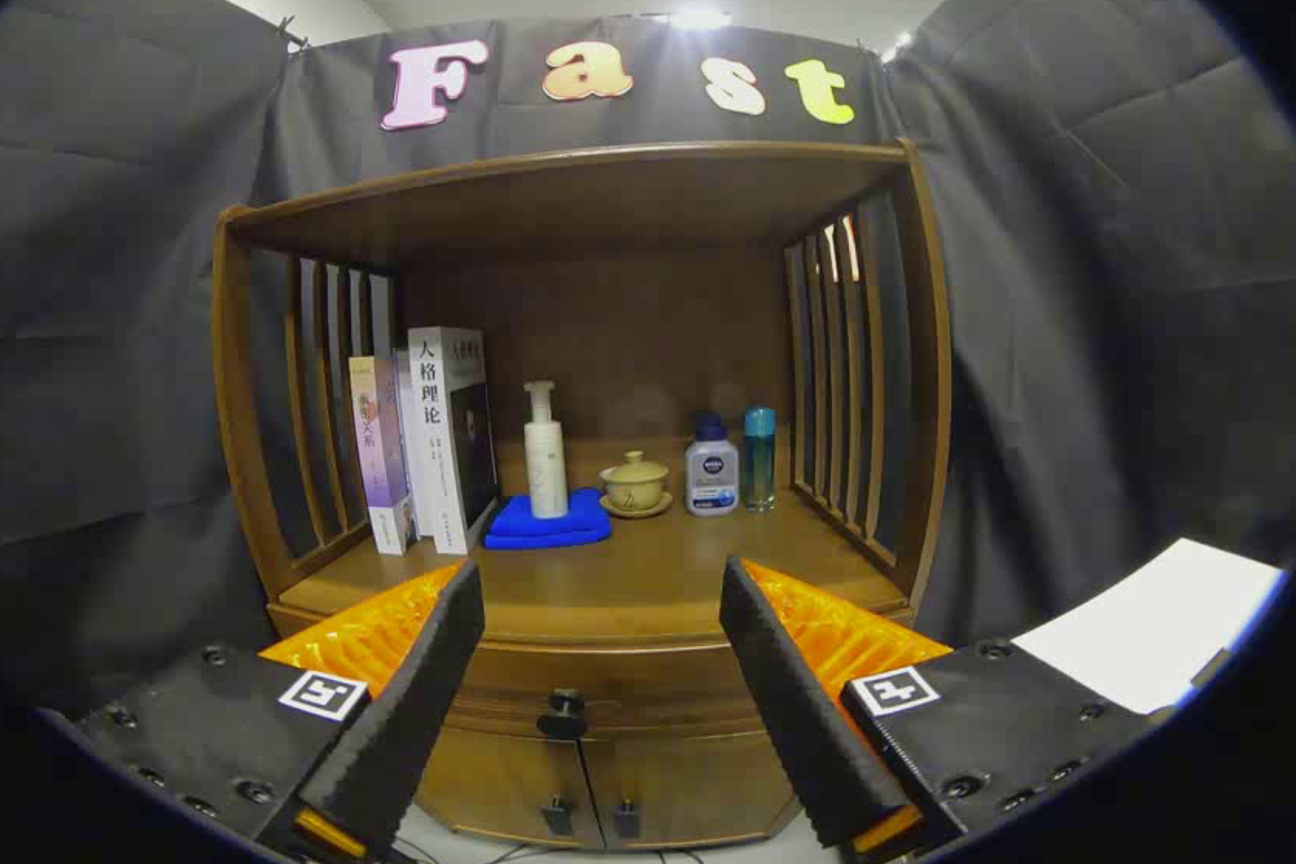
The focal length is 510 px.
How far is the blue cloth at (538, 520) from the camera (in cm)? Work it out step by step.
Real size ~ 12.7 cm
Edges: (490, 526), (609, 513)
Size in pixels = sqrt((609 - 490)**2 + (526 - 513)**2) = 120 px
Distance from the camera = focal length * real size / size in pixels = 510 * 12.7 / 120 = 54.0 cm
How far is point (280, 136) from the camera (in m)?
0.95
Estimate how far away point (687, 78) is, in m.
1.20
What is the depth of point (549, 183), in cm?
33.7
